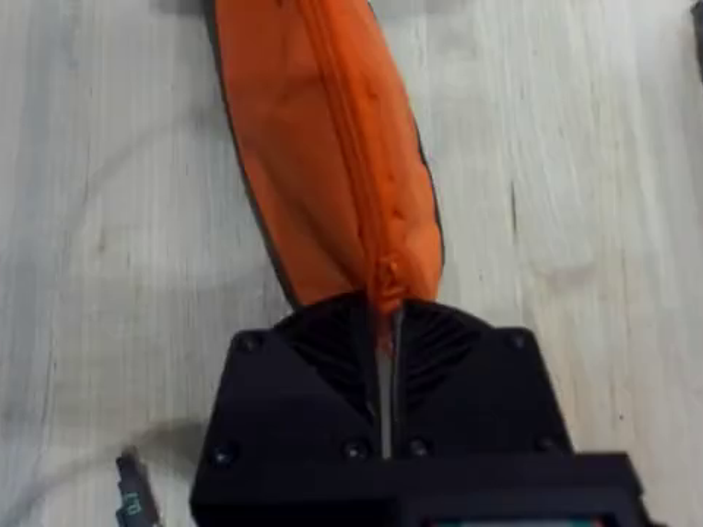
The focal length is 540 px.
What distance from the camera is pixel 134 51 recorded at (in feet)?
0.919

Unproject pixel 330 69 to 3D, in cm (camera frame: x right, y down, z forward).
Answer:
(-0.8, -7.0, 19.4)

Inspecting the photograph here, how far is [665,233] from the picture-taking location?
1.013 feet

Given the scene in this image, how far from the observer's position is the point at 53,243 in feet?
0.848

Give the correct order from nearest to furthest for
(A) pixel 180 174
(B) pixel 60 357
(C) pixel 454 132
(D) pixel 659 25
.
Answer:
1. (B) pixel 60 357
2. (A) pixel 180 174
3. (C) pixel 454 132
4. (D) pixel 659 25

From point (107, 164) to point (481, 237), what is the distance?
0.195 metres

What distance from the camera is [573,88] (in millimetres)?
316

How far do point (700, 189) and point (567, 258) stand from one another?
105 mm

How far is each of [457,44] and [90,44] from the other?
19.8 centimetres

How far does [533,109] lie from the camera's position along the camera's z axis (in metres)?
0.310

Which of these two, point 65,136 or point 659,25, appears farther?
point 659,25

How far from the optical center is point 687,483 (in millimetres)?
283

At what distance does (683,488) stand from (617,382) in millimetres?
66

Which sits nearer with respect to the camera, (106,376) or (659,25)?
(106,376)

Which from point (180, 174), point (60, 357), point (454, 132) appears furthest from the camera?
point (454, 132)

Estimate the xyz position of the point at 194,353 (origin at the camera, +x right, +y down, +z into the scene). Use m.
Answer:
(-0.074, 0.043, 0.259)

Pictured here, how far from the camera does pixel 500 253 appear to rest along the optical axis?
290 mm

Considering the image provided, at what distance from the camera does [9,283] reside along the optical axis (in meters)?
0.253

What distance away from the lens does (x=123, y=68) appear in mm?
278

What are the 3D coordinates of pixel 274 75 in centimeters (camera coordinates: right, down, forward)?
(-3.0, -7.4, 21.0)

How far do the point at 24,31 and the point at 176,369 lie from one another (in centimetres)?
18.5

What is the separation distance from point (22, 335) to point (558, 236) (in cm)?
27.4

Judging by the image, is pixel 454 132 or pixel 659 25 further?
pixel 659 25
